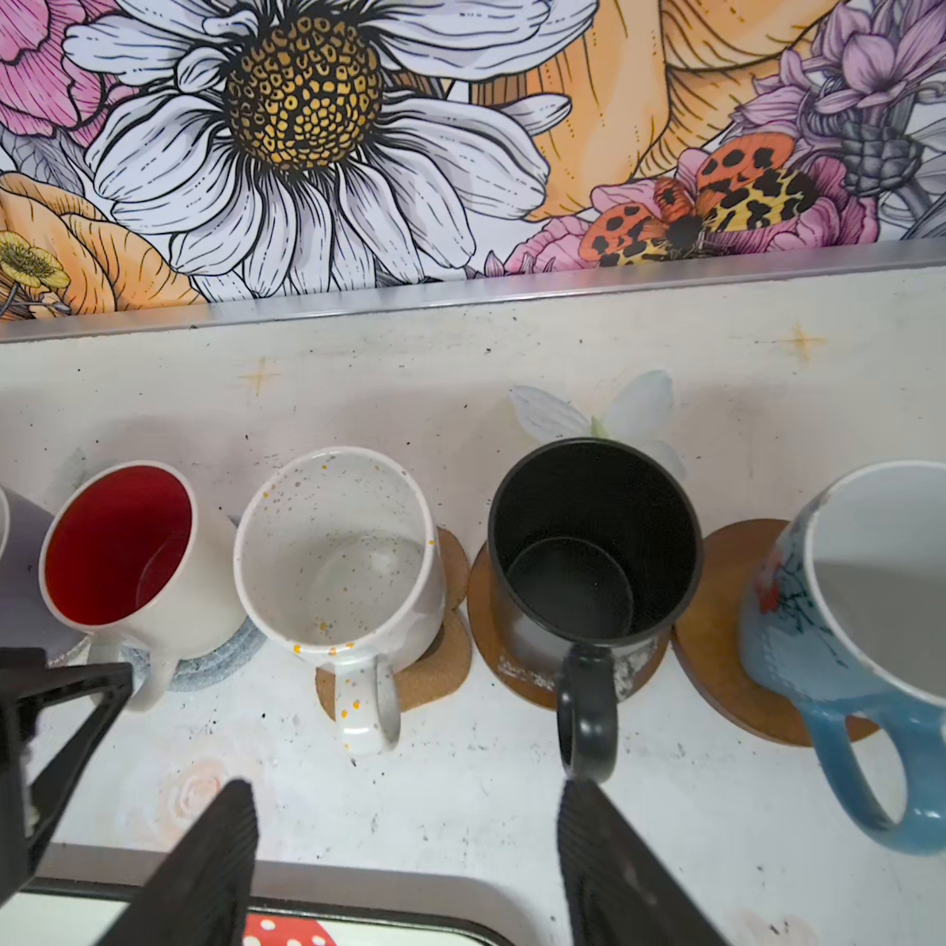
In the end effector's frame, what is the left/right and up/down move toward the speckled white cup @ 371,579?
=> It's 1.8 cm left and 9.3 cm down in the gripper's frame.
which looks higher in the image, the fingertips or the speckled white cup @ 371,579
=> In the image, the speckled white cup @ 371,579 appears higher than the fingertips.
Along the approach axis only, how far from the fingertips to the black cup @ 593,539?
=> 18.8 cm forward.
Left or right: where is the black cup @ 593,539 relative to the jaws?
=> Hmm, right.
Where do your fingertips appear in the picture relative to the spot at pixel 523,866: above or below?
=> The fingertips appear above the spot at pixel 523,866 in the picture.
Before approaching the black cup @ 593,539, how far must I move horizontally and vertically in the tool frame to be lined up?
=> To line the gripper up with the black cup @ 593,539 in its own frame, it should move 10.4 cm right and 6.1 cm down.
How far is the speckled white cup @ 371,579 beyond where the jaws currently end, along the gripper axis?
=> Close to 20.2 cm.
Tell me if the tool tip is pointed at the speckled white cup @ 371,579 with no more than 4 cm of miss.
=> No.
